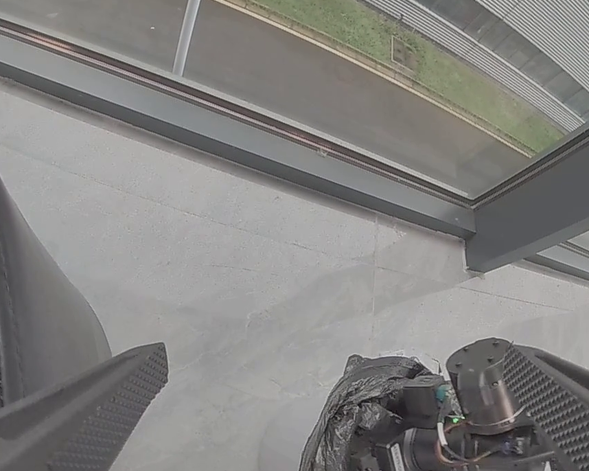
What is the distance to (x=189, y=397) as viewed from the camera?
1.647 ft

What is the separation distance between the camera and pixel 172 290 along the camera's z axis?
0.540 m

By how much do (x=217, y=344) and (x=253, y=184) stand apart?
28.5cm

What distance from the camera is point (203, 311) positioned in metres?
0.549

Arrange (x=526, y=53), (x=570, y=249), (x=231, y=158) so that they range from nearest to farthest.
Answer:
(x=526, y=53) < (x=231, y=158) < (x=570, y=249)

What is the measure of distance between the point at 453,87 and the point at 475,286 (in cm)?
48.6

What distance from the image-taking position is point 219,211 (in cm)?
61.0

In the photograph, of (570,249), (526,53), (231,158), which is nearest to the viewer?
(526,53)

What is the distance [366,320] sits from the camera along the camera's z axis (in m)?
0.651

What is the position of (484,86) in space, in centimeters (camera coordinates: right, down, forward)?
(31.4, -24.0, 50.5)

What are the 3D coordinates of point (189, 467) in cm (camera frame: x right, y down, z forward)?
(-15.2, 33.2, 46.7)

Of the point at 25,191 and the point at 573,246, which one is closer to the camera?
the point at 25,191

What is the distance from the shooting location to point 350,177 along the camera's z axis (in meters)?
0.686

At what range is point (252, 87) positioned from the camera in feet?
1.927

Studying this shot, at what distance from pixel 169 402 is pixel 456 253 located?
2.187 feet

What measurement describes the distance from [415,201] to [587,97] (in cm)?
40.1

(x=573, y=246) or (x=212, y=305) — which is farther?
(x=573, y=246)

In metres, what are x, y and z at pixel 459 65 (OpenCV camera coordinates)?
(0.258, -0.261, 0.479)

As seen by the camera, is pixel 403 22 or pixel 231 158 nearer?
pixel 403 22

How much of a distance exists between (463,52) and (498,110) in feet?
0.491

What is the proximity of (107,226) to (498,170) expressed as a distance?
0.767 meters

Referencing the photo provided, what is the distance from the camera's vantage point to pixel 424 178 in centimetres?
75.2

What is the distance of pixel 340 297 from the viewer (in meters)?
0.647
